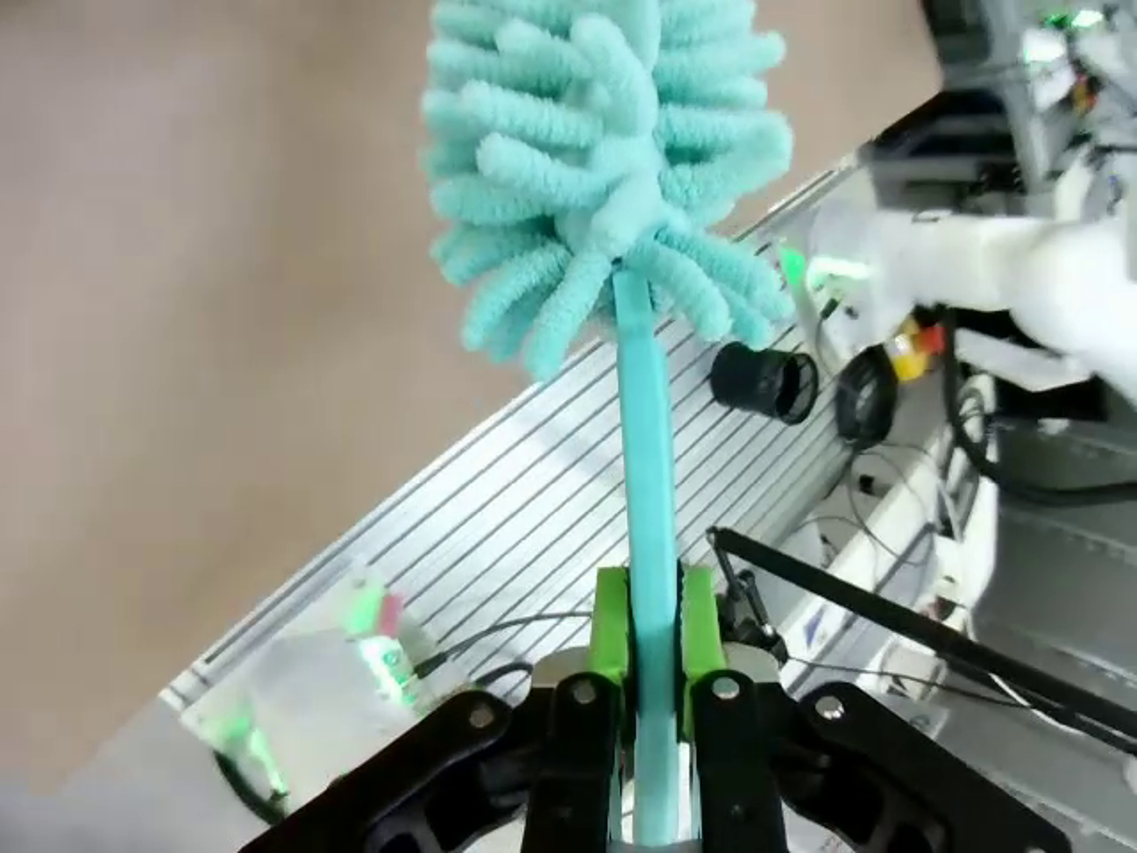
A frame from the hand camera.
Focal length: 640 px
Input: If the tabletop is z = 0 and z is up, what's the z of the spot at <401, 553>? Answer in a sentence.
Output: It's 0.000 metres up.
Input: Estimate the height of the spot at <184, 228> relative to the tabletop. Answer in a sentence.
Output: It's 0.153 metres up.
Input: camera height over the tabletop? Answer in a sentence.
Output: The camera is at 0.538 metres.
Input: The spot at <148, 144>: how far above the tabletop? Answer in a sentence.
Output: Its height is 0.155 metres.
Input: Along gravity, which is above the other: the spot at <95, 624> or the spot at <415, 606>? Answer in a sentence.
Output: The spot at <95, 624> is higher.
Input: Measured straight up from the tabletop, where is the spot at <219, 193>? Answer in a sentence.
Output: It's 0.154 metres up.
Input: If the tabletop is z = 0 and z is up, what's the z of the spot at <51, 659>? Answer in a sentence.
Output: Its height is 0.144 metres.
